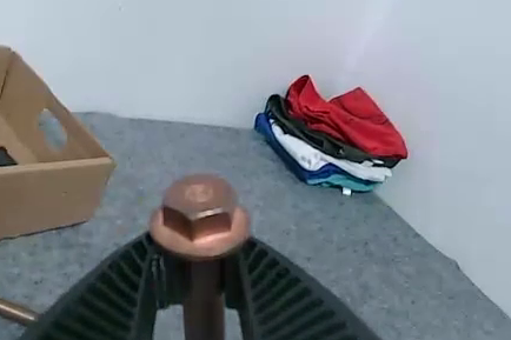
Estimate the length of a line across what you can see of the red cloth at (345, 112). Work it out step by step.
Physical span: about 18.0 cm
Opposite edges: (290, 88), (401, 136)
Span in pixels = sqrt((401 - 290)^2 + (136 - 88)^2) = 121 px
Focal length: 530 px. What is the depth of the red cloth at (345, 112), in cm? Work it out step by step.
Distance = focal length * physical span / span in pixels = 530 * 18.0 / 121 = 78.8 cm
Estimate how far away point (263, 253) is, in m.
0.116
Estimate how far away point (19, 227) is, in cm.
40.2
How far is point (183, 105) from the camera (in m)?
0.708
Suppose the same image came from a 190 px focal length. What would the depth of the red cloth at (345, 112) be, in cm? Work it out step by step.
Distance = focal length * physical span / span in pixels = 190 * 18.0 / 121 = 28.3 cm
